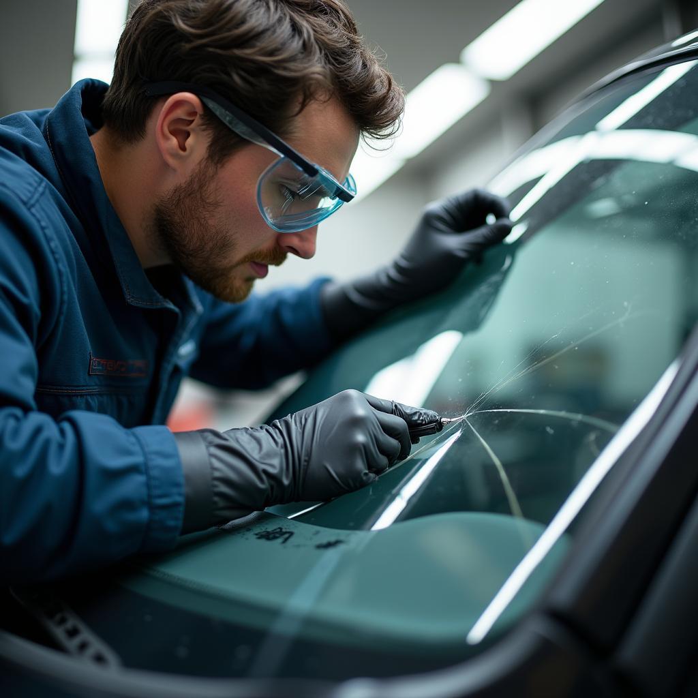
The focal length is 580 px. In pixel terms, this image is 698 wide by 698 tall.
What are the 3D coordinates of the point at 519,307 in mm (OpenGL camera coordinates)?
(298, 72, -1014)

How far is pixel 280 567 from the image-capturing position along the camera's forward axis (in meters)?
0.64

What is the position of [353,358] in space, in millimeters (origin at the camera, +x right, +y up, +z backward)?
(10, -22, -1291)

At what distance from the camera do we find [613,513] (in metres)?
0.51

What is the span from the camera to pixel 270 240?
1173 mm

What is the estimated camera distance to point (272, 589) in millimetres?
594

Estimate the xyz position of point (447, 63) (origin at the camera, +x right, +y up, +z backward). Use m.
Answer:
(0.57, 1.65, -3.36)

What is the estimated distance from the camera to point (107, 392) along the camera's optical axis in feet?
3.61

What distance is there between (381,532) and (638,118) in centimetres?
95

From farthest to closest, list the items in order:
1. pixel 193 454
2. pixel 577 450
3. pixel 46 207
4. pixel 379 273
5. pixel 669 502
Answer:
pixel 379 273
pixel 46 207
pixel 193 454
pixel 577 450
pixel 669 502

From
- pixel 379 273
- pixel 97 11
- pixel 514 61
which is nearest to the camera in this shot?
pixel 379 273

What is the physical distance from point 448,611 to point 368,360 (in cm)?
73

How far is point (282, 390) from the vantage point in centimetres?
608

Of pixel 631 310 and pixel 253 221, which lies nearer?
pixel 631 310

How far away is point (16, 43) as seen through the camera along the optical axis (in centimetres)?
203

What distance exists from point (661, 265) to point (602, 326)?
13 centimetres

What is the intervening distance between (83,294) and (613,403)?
87 centimetres

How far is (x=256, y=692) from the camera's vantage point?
0.45 metres

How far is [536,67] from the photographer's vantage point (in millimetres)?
3717

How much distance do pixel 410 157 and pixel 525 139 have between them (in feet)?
3.94

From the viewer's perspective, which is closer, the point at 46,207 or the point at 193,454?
the point at 193,454

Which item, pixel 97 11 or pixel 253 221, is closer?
pixel 253 221

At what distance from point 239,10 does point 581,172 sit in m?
0.71
